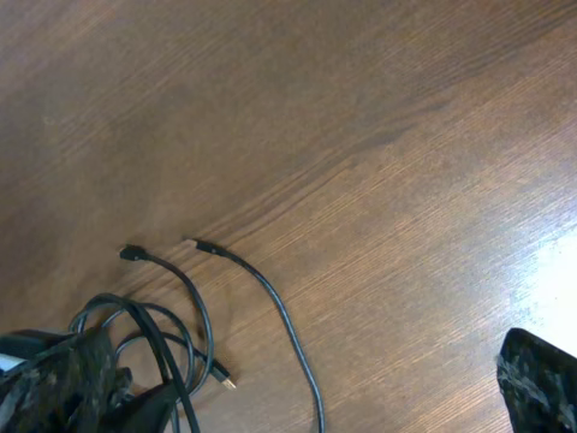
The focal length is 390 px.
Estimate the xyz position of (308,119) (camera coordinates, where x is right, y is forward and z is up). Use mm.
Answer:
(19, 370, 92)

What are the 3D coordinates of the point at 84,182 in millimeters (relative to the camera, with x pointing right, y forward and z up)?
(-211, 413, 36)

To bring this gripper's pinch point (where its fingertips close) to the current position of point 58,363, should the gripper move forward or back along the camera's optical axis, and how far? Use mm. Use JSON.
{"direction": "back", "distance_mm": 18}

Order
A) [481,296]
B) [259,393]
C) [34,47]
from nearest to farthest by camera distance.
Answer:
1. [481,296]
2. [259,393]
3. [34,47]

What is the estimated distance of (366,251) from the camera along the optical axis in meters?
0.359

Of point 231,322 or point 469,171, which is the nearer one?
point 469,171

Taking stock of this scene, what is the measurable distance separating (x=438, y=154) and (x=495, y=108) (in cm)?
6.4

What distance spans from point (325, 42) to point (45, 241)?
1.158 ft

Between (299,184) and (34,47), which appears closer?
(299,184)

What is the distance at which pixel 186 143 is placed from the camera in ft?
1.286

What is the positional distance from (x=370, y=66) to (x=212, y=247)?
0.228 metres

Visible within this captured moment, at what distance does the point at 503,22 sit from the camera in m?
0.338

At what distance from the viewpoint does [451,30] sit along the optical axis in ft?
1.135

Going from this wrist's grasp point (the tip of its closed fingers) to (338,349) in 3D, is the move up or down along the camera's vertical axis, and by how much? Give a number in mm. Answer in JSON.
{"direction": "down", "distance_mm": 90}

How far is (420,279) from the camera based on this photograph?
1.150ft

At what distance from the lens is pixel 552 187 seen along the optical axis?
1.083 ft

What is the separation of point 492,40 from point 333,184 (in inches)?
7.55

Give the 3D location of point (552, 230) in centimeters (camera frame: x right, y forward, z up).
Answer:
(23.1, 33.0, -1.2)

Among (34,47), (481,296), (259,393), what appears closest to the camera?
(481,296)

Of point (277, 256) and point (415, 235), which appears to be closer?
point (415, 235)

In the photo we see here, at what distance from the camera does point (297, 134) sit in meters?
0.371

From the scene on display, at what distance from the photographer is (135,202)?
402 mm

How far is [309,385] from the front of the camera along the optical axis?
14.52 inches

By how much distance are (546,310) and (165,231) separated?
361mm

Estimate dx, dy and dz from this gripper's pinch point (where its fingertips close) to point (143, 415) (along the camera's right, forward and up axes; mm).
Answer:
(-100, 167, -98)

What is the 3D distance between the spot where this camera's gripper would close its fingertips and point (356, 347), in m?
0.286

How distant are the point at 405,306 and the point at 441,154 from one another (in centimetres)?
14.2
